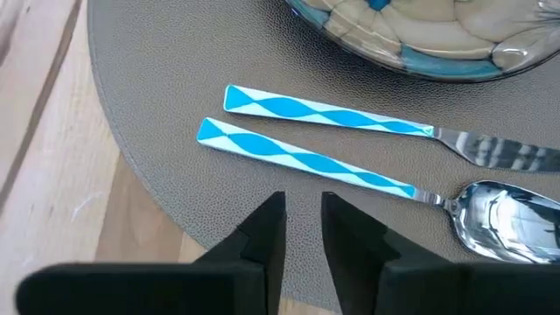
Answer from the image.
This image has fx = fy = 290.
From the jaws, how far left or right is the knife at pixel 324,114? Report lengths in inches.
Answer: right by 0.6in
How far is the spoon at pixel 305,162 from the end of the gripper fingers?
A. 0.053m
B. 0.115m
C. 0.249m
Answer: A.
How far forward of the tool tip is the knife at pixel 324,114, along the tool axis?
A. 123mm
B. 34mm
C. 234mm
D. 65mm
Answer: D.
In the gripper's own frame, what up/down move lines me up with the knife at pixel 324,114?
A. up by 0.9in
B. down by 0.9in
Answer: A.
